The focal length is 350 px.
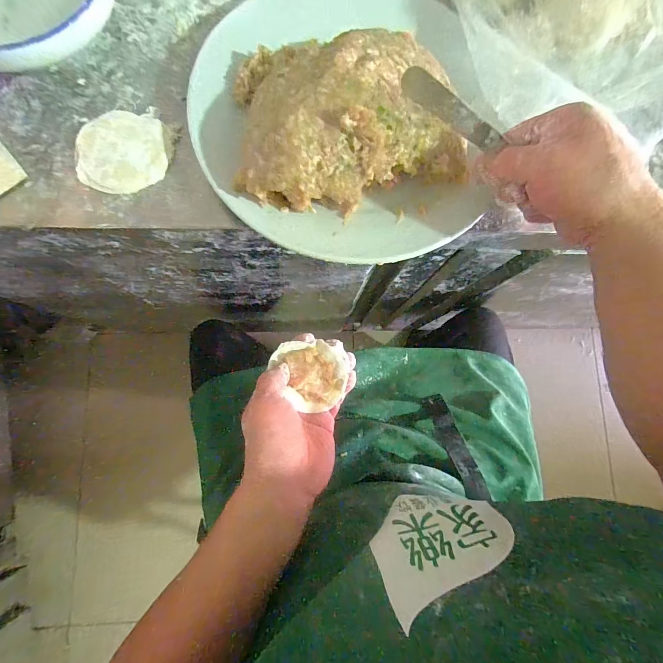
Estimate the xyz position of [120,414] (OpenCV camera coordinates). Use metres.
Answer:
(-0.696, 0.273, 1.139)

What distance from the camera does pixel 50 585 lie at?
2.990 feet

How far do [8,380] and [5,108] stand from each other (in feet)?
2.703

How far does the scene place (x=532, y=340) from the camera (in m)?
1.115

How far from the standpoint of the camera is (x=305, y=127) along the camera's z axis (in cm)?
25.5

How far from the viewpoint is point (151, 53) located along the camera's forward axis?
342 millimetres

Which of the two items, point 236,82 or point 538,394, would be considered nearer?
point 236,82

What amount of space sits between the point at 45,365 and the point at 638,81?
1280 mm

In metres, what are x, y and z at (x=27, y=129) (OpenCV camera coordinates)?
(-0.277, -0.185, 0.316)

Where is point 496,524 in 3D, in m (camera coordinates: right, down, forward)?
(0.142, 0.166, 0.297)

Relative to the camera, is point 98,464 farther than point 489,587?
Yes

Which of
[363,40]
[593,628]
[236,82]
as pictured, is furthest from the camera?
[236,82]

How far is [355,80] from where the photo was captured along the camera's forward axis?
0.265 metres

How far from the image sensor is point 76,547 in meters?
0.982

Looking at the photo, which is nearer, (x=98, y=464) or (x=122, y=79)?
(x=122, y=79)

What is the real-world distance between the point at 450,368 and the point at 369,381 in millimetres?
132

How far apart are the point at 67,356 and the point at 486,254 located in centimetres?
111.7

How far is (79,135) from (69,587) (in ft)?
3.893

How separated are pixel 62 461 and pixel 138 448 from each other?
0.712 ft

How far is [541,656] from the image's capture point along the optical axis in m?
0.191

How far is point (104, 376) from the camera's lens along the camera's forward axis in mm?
1094

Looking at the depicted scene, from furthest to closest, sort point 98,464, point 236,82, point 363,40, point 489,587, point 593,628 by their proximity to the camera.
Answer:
1. point 98,464
2. point 236,82
3. point 363,40
4. point 489,587
5. point 593,628

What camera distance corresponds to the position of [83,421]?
1.044 meters
